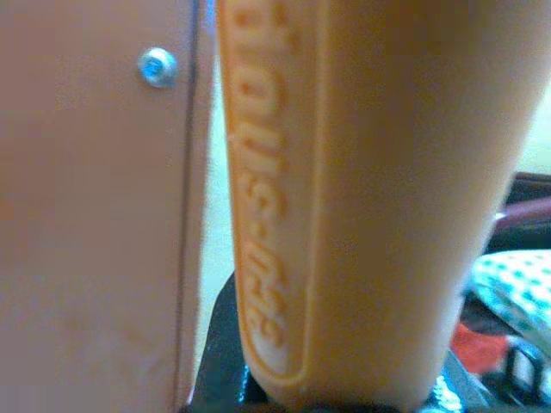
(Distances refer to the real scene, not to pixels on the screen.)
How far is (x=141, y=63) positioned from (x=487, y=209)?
56.0 centimetres

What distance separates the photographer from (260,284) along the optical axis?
0.218 ft

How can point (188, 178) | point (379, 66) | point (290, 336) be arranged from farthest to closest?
1. point (188, 178)
2. point (290, 336)
3. point (379, 66)

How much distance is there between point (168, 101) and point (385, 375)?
548 millimetres

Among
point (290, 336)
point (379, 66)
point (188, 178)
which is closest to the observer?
point (379, 66)

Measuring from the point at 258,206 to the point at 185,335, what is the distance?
0.718m

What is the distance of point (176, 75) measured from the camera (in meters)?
0.525

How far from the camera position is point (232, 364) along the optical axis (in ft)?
0.236

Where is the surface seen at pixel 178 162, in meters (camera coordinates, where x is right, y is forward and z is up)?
(-0.168, 0.570, 0.076)

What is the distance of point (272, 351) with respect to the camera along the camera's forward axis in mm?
70

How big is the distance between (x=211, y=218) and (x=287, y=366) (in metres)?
0.563

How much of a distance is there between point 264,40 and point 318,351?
0.054m

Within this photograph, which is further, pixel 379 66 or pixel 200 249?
pixel 200 249

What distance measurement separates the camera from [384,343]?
0.201ft

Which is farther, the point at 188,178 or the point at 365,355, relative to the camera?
the point at 188,178

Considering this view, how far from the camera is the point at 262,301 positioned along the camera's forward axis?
68mm

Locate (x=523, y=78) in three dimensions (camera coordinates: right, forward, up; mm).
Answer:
(32, 46, 17)

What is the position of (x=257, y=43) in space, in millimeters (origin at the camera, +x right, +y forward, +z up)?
(-3, 51, 25)

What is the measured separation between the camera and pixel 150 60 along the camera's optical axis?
20.14 inches

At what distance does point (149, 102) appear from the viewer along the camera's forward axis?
1.748ft

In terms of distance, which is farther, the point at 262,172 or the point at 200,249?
the point at 200,249

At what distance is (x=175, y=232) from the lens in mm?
612
